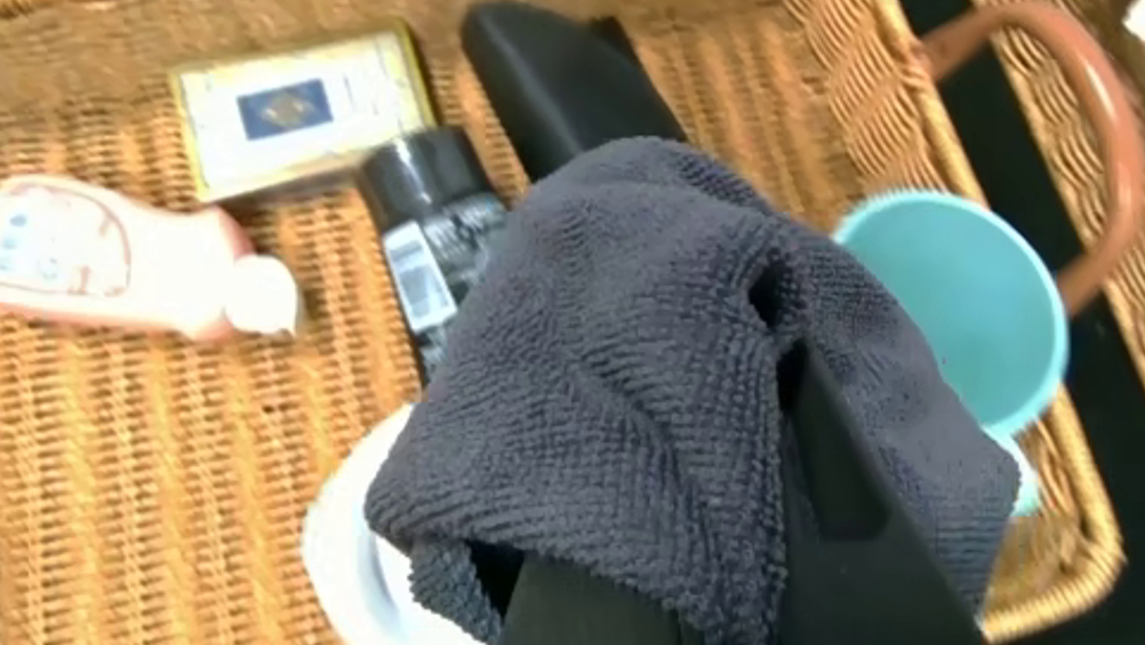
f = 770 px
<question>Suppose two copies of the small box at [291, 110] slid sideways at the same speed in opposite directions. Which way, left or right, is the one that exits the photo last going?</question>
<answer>right</answer>
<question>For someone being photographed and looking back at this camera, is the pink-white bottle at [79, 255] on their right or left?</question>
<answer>right</answer>
